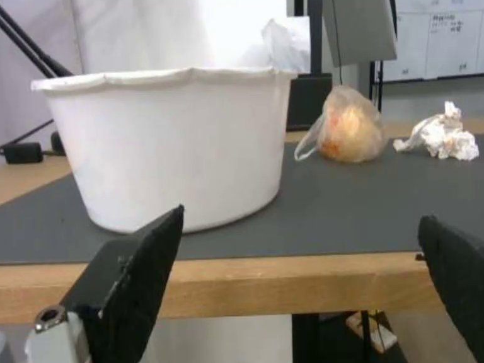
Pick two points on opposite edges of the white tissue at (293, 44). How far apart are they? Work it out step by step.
Physical size ≈ 10.2 cm
Opposite edges: (265, 44), (309, 44)
Apparent size = 309 - 265 = 44 px
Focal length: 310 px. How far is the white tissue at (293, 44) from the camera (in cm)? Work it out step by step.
Distance = focal length * physical size / apparent size = 310 * 10.2 / 44 = 71.9 cm
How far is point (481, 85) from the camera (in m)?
2.929
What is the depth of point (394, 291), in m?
0.198
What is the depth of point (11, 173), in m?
0.445
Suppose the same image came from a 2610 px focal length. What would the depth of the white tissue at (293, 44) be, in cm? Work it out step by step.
Distance = focal length * physical size / apparent size = 2610 * 10.2 / 44 = 605.0 cm
